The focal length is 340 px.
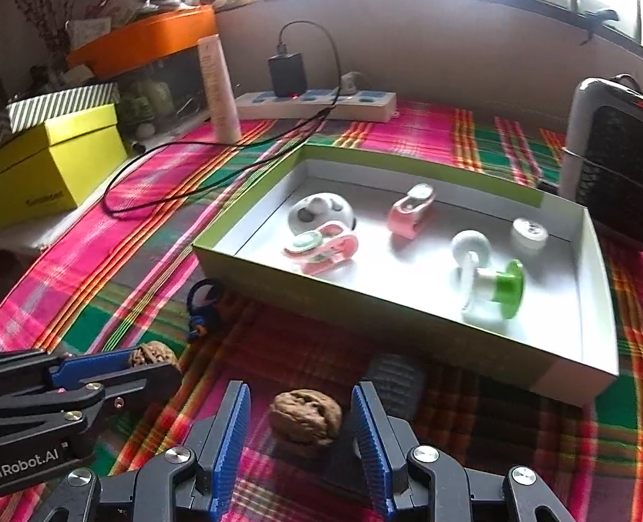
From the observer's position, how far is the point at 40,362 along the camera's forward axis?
12.1 cm

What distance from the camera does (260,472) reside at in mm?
125

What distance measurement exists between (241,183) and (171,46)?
0.333 meters

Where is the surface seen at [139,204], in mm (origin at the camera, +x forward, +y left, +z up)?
(315, 189, 65)

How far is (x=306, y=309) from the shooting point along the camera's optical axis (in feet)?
0.584

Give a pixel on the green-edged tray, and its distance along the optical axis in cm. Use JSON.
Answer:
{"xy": [409, 322], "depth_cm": 14.6}

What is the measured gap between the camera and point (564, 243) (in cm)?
21.3

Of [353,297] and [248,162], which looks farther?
[248,162]

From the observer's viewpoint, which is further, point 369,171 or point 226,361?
point 369,171

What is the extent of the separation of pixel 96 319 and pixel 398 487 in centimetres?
23.0

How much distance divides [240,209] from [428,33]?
468mm

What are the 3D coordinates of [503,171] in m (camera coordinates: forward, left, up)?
(0.303, -0.188, 0.098)

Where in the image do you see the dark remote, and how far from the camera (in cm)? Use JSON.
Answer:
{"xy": [395, 379], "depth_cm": 13.2}

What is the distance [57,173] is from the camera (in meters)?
0.316

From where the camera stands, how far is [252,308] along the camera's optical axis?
0.195 m

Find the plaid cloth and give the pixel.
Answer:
[589, 477]

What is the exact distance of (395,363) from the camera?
13.8cm

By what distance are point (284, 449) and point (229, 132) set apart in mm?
371

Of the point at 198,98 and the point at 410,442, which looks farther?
the point at 198,98

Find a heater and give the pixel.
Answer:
(625, 158)

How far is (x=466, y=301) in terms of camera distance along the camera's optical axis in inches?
6.47
